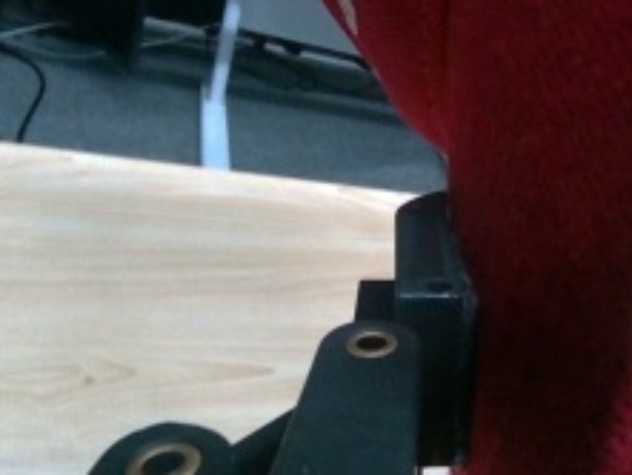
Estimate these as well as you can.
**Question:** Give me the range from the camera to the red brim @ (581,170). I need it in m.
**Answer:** 0.06

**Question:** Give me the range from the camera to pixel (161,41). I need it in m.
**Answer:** 1.95

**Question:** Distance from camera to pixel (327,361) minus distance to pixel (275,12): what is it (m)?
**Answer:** -1.56

